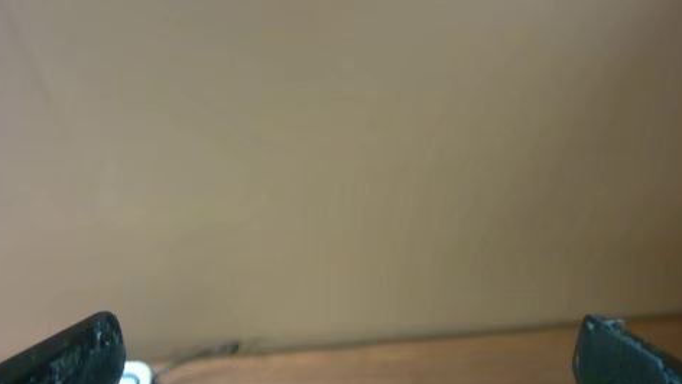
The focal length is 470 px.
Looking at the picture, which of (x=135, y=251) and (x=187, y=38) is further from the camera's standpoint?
(x=135, y=251)

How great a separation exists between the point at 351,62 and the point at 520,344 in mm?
436

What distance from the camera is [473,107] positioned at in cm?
44.5

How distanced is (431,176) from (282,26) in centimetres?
21.6

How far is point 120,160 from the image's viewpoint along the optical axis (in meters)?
0.487

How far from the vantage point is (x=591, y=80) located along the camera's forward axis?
0.428 metres

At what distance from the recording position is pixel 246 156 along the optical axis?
19.02 inches

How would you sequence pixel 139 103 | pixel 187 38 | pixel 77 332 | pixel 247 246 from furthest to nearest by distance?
pixel 247 246, pixel 139 103, pixel 187 38, pixel 77 332

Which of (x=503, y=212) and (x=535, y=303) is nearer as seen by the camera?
(x=503, y=212)

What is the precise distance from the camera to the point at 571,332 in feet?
2.039

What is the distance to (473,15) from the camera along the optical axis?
0.393 meters

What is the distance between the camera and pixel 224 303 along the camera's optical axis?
0.618 metres

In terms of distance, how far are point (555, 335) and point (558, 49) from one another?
0.391m

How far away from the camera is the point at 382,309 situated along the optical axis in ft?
2.038

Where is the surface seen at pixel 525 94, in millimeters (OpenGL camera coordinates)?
(176, 93, -438)

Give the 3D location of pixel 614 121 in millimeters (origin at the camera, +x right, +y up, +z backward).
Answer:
(272, 70, -454)

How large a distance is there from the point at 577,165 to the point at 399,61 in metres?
0.225

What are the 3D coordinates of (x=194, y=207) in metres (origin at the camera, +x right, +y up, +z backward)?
(-0.162, -0.016, -0.523)

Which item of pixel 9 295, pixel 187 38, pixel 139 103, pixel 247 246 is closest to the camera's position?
pixel 187 38

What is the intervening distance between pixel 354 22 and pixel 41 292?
52.3 cm

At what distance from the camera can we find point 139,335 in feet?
2.160

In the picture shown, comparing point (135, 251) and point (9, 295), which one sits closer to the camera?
point (135, 251)

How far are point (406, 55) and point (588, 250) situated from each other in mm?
337
